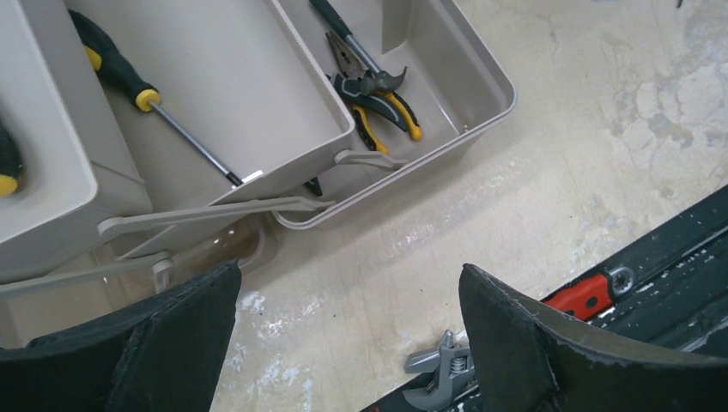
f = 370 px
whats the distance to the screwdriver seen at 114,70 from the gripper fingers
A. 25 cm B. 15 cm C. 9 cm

A.

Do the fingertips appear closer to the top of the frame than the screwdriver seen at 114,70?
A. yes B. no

B.

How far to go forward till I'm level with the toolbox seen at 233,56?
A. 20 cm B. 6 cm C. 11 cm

A.

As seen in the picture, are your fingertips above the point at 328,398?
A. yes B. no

A.

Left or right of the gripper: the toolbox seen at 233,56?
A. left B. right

A.

